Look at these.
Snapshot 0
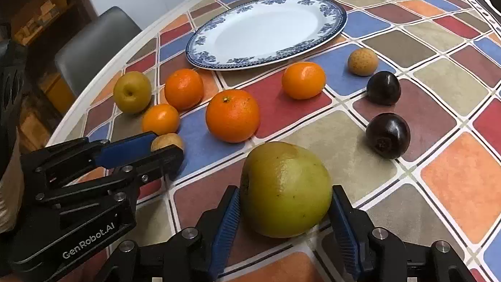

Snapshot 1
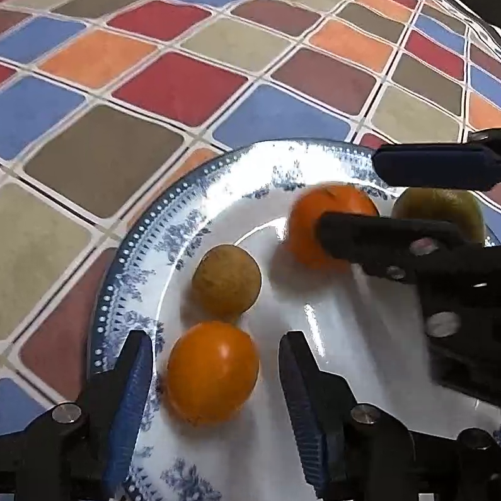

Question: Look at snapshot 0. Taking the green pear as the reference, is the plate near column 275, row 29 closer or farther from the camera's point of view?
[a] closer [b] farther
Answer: b

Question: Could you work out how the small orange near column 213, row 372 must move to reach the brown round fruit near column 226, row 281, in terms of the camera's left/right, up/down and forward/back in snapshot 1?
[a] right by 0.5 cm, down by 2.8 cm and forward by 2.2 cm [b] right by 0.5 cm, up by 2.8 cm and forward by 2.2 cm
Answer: b

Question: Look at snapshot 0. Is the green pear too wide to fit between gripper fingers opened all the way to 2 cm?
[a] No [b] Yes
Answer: b

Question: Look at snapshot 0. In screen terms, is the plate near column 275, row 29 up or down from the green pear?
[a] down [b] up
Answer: b

